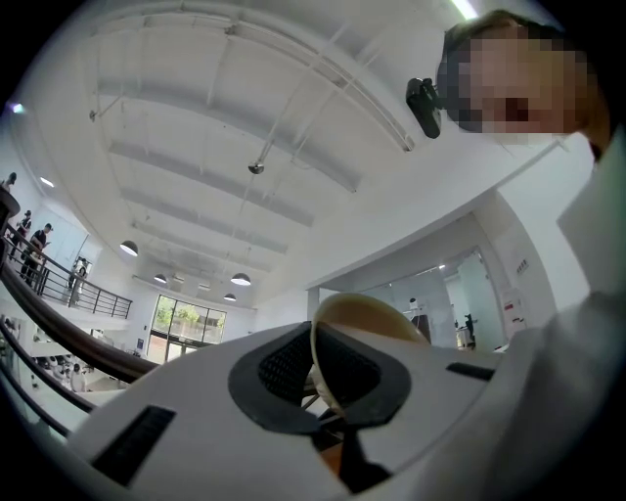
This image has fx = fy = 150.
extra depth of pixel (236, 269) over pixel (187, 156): 3.55 metres
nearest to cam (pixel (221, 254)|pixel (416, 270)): Pixel (416, 270)
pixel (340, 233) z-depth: 2.79 metres
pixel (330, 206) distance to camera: 3.41 metres
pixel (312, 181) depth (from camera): 2.85 metres
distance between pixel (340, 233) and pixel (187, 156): 3.57 metres
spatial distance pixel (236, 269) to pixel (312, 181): 4.83 metres
